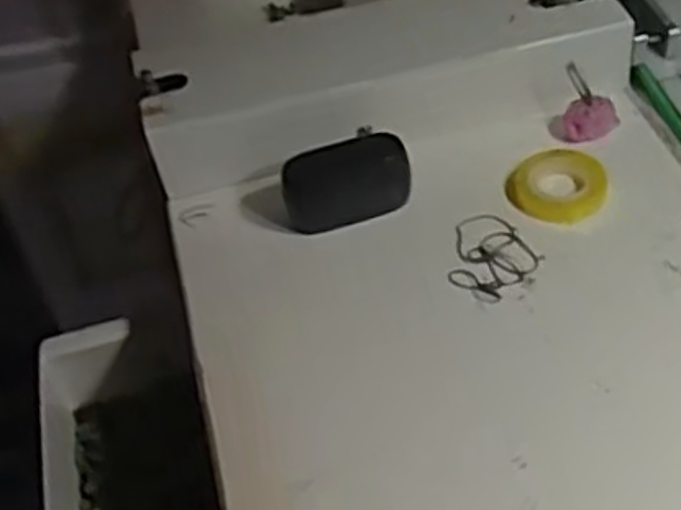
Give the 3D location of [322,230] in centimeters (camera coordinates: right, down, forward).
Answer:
(-0.8, -1.2, 48.1)

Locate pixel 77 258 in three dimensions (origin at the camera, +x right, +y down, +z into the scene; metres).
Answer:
(-0.220, 0.003, 0.871)

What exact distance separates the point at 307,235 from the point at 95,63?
0.32m

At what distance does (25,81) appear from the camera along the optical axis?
745 mm

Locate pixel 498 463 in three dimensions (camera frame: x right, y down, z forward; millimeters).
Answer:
(74, 99, 452)

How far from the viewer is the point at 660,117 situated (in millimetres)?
507

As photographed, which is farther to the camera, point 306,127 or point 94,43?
point 94,43

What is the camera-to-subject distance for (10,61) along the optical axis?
755 mm

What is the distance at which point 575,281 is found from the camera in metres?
0.44

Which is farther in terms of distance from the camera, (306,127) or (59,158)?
(59,158)

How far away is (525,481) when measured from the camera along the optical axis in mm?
455

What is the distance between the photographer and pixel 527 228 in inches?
18.21

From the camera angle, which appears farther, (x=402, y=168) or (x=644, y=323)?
(x=402, y=168)

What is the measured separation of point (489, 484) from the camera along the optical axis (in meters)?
0.46

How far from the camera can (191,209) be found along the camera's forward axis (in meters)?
0.51

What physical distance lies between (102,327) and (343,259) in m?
0.14

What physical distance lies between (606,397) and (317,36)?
25.9 cm

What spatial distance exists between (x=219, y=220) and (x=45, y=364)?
0.384ft

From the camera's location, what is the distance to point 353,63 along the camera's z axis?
55.5 centimetres

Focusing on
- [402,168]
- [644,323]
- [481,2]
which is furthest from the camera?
[481,2]

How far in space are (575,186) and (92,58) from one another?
40.1 cm

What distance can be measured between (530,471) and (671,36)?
0.25m

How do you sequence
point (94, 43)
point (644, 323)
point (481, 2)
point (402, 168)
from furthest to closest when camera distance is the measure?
1. point (94, 43)
2. point (481, 2)
3. point (402, 168)
4. point (644, 323)
